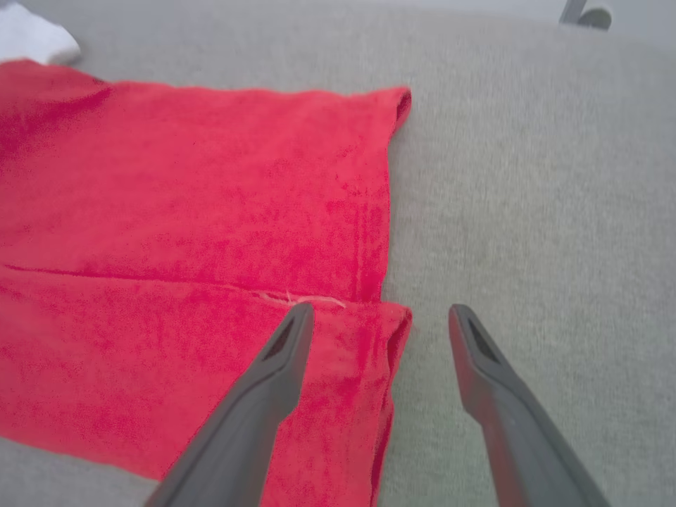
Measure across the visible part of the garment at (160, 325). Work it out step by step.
True size ≈ 22.7 cm
Endpoints: (150, 477), (178, 88)
Size in pixels = √((178 − 150)² + (477 − 88)²) = 390 px
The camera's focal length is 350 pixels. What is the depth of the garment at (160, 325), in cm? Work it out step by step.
Depth = focal length × true size ÷ size in pixels = 350 × 22.7 ÷ 390 = 20.4 cm
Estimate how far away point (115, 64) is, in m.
0.265
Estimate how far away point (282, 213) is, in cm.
19.5
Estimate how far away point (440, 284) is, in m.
0.189
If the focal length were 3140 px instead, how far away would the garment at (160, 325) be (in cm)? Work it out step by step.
Depth = focal length × true size ÷ size in pixels = 3140 × 22.7 ÷ 390 = 182.8 cm
